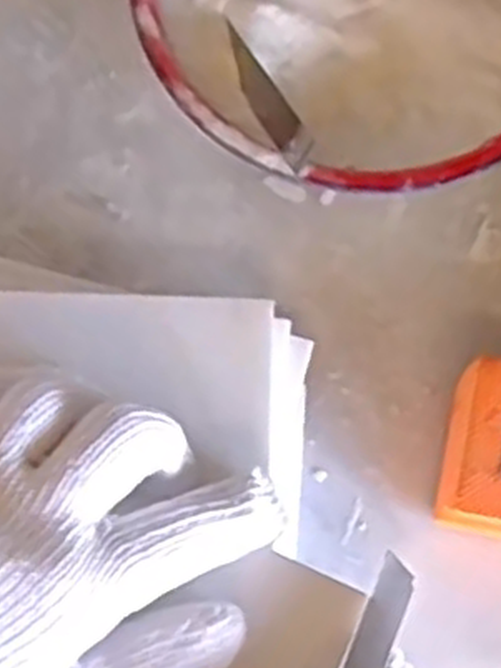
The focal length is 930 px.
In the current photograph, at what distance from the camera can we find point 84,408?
0.870 feet

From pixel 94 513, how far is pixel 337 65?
8.05 inches

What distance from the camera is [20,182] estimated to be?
385 millimetres

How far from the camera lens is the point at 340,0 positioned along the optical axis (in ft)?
1.248

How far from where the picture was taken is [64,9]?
1.384 ft

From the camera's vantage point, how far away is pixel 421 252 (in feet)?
1.271

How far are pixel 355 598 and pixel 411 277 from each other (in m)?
0.144

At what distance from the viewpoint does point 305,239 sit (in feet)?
1.267

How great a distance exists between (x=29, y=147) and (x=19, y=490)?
7.25 inches

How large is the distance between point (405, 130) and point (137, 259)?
4.39 inches

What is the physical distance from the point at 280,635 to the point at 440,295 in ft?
0.520

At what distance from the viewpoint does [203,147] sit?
397mm

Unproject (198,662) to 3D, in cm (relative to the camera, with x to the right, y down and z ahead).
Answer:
(-1.5, 9.7, 26.3)

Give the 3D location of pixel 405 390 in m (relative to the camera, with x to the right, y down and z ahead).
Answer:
(0.059, 0.023, 0.367)

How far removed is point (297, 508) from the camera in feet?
1.118

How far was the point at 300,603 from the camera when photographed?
0.289 metres

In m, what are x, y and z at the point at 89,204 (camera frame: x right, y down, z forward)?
(-0.065, -0.050, 0.387)
